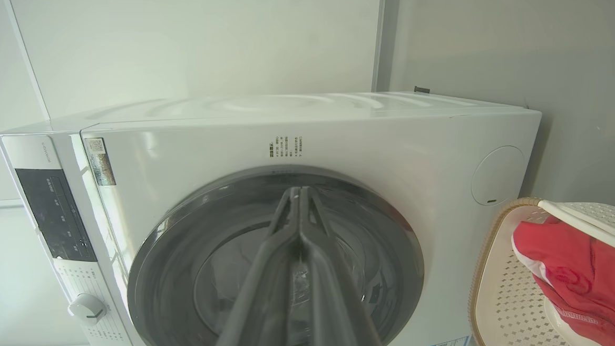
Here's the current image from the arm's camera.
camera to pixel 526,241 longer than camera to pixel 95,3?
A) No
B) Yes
A
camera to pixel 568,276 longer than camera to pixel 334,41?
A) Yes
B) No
B
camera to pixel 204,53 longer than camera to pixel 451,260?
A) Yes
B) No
A
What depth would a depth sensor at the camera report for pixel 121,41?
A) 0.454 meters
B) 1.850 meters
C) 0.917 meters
C
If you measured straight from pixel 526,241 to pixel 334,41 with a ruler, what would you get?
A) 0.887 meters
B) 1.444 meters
A
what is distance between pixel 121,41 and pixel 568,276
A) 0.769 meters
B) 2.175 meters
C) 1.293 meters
C
